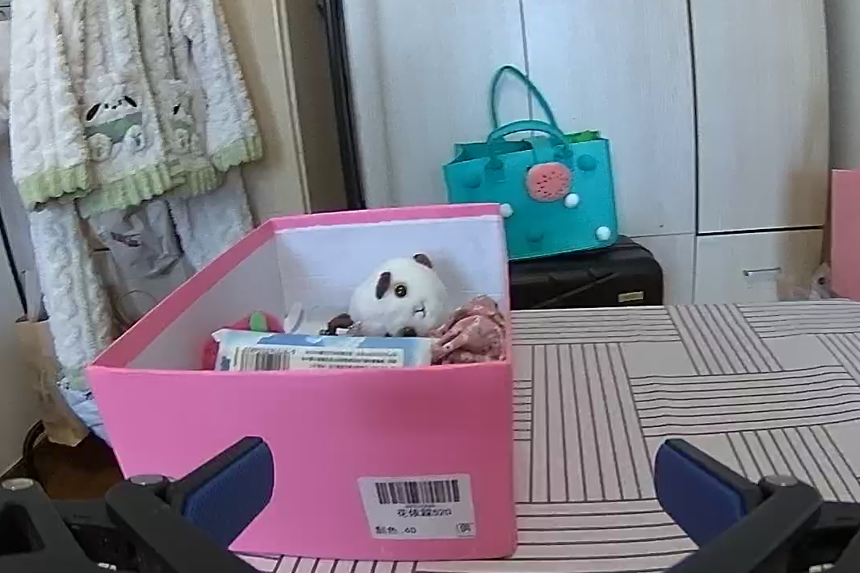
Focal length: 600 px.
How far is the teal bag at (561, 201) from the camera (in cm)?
106.2
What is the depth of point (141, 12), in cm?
87.4
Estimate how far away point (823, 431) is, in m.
0.320
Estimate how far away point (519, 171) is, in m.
0.971
